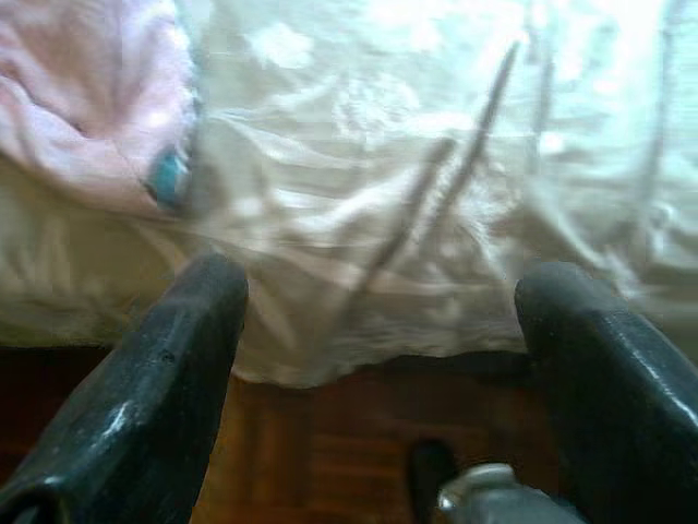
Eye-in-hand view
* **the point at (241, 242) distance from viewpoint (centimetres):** 27.3
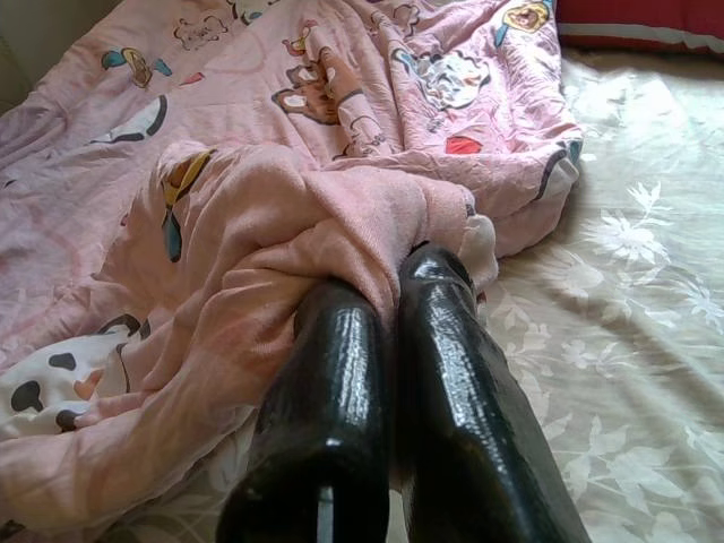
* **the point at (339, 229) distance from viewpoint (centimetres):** 8.6
